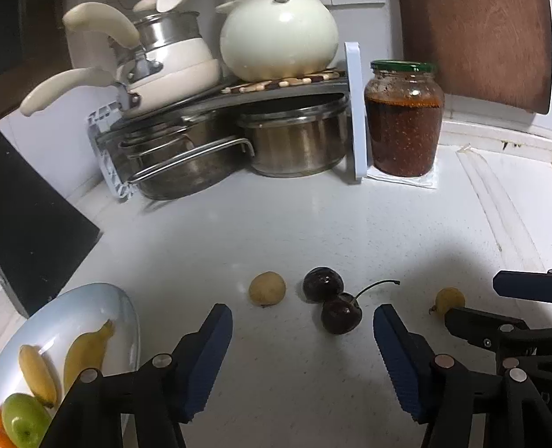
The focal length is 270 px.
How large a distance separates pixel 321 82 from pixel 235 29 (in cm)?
13.2

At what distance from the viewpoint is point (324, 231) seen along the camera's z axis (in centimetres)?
26.1

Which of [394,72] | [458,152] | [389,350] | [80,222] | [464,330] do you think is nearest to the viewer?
[389,350]

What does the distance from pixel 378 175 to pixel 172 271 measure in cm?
26.3

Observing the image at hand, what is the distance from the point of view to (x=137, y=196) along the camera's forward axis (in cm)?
42.7

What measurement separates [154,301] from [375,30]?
47.2 cm

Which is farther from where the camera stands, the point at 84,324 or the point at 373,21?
the point at 373,21

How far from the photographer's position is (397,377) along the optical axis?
73 mm

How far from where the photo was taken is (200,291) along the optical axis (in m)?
0.227

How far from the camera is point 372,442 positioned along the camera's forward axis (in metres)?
0.105

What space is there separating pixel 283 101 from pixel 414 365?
1.010 feet

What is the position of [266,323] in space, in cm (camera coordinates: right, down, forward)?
(-0.8, 7.3, 18.8)

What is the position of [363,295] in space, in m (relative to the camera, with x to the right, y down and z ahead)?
(0.065, 0.054, 0.190)

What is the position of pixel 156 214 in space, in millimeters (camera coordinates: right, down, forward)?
(-170, -14, 359)

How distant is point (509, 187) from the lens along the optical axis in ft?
0.856

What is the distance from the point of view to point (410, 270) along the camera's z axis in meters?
0.199

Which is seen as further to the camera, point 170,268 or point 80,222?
point 80,222

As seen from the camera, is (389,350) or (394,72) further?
(394,72)

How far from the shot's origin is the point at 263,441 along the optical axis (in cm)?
11.8

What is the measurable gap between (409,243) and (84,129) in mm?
522

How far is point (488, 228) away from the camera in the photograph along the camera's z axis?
214mm

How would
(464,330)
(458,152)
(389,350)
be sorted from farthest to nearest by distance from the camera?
(458,152) → (464,330) → (389,350)

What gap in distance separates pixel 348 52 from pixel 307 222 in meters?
0.179
